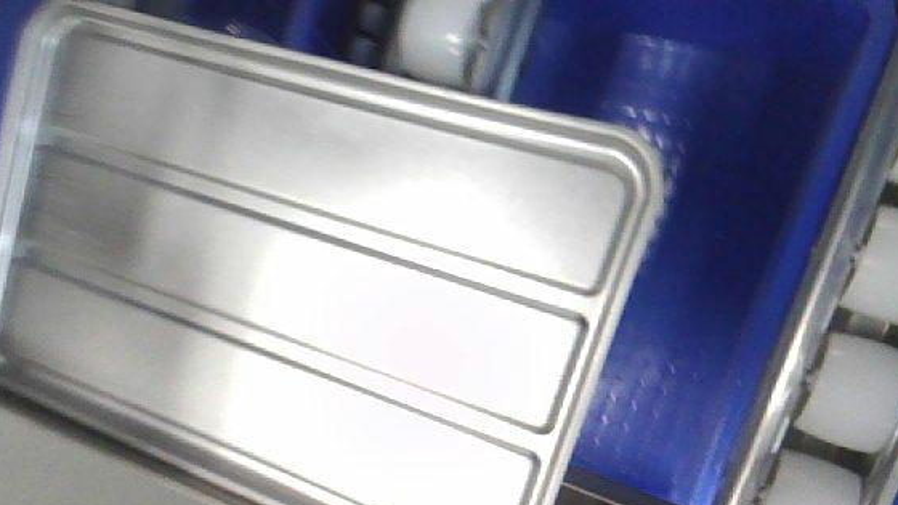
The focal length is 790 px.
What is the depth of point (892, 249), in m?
0.210
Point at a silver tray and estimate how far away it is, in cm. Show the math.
Pixel: (331, 284)
Edges: (223, 488), (358, 70)
Apparent span = sqrt((358 - 223)^2 + (488 - 70)^2) = 439 px
Real span ≈ 14.0 cm
Distance from the camera = focal length * real span / apparent span = 790 * 14.0 / 439 = 25.2 cm
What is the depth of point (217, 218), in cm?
26.6
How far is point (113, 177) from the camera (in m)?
0.277
